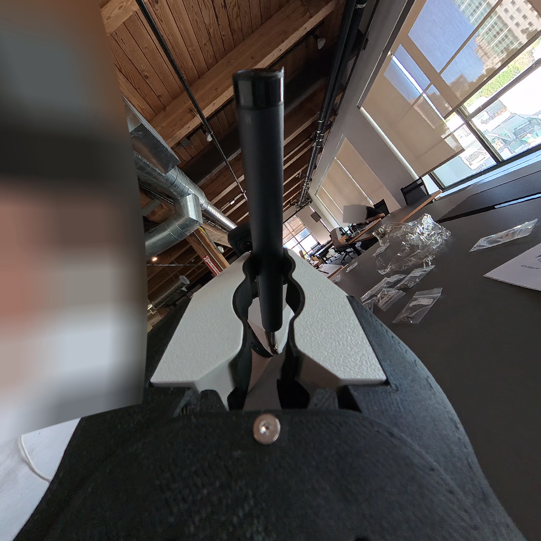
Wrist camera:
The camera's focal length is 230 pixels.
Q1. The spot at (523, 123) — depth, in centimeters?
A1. Roughly 291.4 centimeters.

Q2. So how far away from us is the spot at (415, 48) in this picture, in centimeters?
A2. The spot at (415, 48) sits about 322.1 centimeters away.

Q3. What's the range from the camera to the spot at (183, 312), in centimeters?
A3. Close to 8.7 centimeters.

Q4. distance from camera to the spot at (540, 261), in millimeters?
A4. The depth is 221 millimeters.

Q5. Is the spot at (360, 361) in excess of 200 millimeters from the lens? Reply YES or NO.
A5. NO.

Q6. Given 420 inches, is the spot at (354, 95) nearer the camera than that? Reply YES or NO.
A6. YES.

